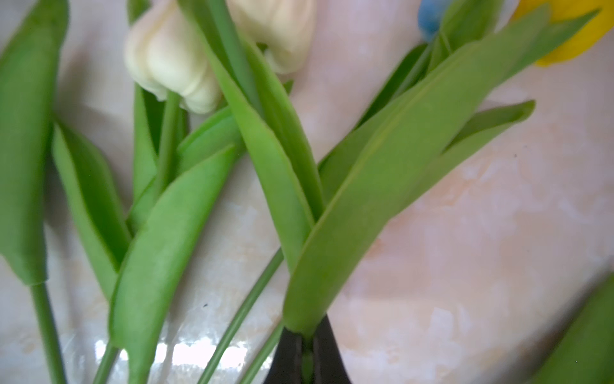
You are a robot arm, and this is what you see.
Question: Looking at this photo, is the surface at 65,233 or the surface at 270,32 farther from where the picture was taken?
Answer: surface at 65,233

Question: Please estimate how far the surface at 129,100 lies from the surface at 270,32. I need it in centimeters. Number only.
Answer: 7.1

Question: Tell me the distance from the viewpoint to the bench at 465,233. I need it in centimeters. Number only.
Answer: 11.2

